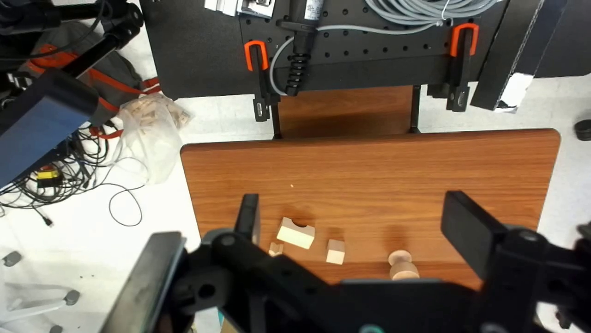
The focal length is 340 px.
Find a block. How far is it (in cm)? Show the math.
Location: (296, 235)
Endpoints: (280, 227), (313, 239)
Size in the image = sqrt((313 - 280)^2 + (239 - 227)^2) = 35 px
True size ≈ 6.1 cm
Depth = focal length * true size / size in the image = 340 * 6.1 / 35 = 59.3 cm
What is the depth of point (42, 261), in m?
1.861
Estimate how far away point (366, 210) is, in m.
0.593
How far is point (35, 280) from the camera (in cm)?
193.7
